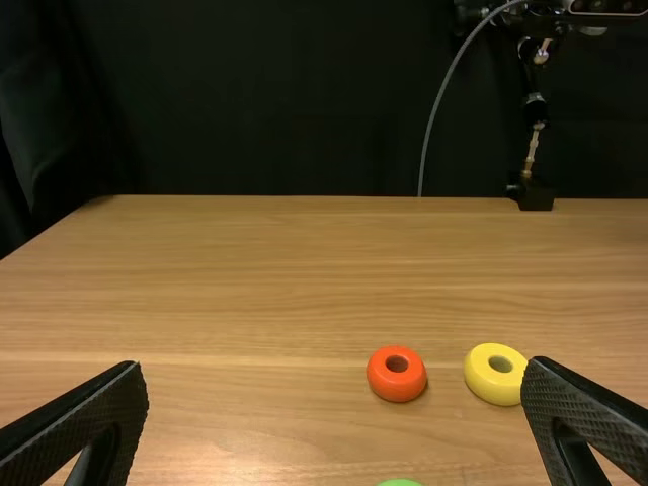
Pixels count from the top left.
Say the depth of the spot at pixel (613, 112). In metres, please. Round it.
0.66 metres.
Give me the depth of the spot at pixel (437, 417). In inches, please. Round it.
11 inches.
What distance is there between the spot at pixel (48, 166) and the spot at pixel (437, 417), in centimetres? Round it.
58 centimetres.
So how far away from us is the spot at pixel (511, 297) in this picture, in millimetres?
390 millimetres.
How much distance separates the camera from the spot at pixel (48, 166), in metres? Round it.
0.54 metres.
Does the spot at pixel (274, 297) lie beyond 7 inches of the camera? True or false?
True.
